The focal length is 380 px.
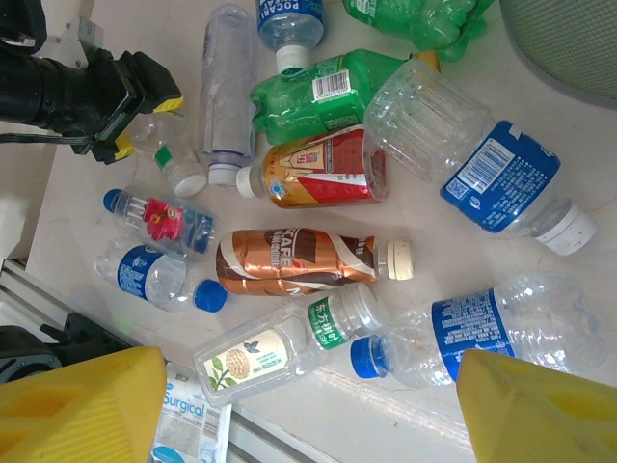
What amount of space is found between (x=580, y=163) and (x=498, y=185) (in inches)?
3.39

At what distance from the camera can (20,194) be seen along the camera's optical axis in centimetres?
61.5

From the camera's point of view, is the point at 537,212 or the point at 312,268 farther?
the point at 312,268

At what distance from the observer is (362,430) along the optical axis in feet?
1.03

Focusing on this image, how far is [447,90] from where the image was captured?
0.24 meters

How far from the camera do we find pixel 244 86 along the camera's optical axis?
1.206 ft

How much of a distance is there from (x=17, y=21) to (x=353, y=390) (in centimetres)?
38.8

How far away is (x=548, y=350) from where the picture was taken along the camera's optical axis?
21.6 cm

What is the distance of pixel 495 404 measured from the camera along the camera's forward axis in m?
0.08

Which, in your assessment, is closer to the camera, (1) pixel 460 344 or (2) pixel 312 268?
(1) pixel 460 344

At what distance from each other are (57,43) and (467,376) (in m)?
0.45

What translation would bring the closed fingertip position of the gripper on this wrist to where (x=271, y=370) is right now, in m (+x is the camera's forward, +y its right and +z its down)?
(0.203, -0.029, 0.076)

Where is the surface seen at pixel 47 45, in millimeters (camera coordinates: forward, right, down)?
(363, -251, -180)

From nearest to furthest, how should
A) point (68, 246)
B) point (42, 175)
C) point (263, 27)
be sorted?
point (263, 27) < point (68, 246) < point (42, 175)

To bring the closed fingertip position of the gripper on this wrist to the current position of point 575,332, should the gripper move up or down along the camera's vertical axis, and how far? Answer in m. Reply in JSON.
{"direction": "down", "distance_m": 0.023}

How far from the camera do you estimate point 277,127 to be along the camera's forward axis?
1.097ft

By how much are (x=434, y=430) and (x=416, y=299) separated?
3.92 inches

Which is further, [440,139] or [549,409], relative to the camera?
[440,139]

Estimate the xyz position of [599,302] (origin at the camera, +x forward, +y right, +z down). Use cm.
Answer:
(24.9, 19.4, 4.7)

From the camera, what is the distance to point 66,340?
0.48m

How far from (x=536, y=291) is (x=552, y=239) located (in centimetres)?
3.5

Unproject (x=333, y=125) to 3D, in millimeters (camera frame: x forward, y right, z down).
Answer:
(313, 22, -87)

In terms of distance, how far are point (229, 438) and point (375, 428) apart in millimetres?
156

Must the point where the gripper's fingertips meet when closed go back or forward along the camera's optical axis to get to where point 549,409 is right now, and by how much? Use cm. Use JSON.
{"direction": "back", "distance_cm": 3.0}

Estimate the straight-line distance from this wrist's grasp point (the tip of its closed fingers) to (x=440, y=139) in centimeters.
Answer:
19.0

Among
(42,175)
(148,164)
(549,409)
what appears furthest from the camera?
(42,175)

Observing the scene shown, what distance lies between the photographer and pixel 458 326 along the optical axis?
0.24 meters
